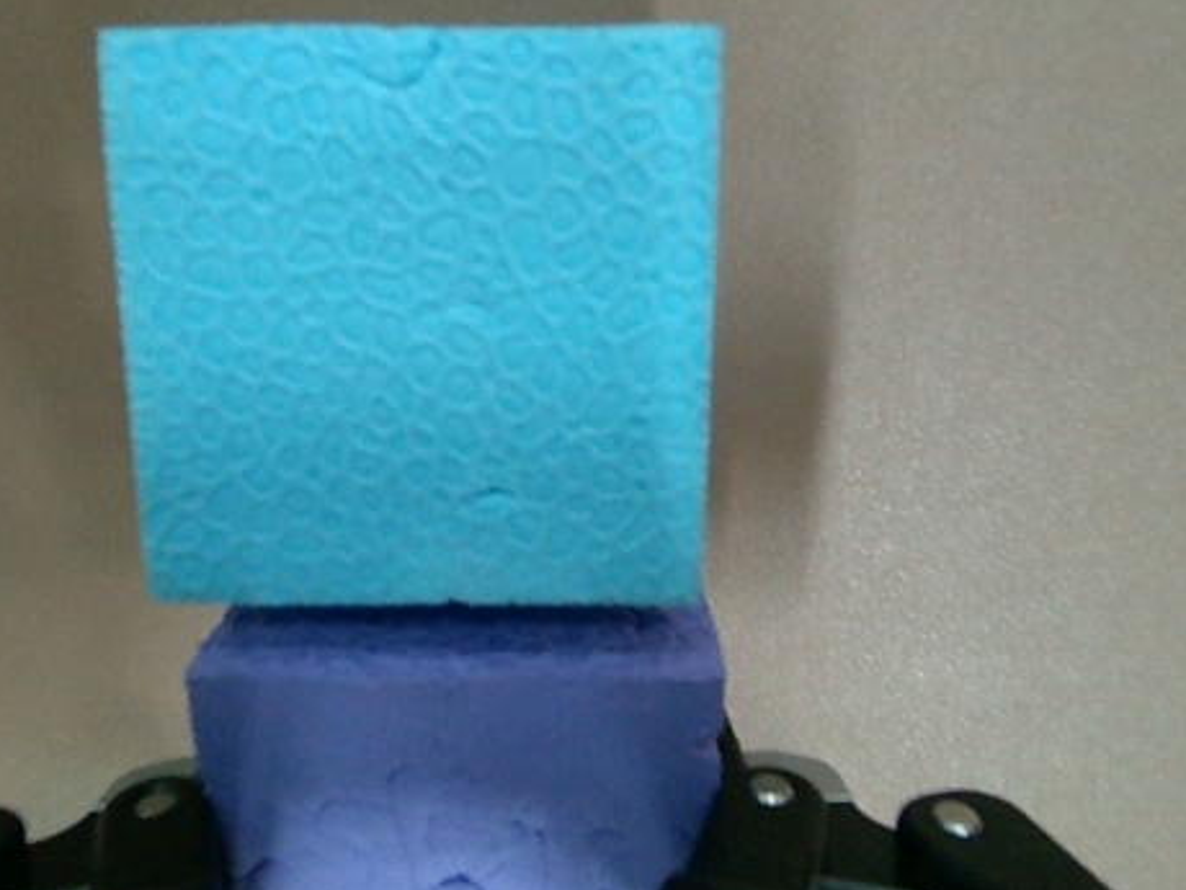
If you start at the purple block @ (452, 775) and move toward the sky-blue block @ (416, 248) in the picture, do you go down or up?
up
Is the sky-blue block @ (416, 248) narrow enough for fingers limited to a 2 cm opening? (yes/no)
no
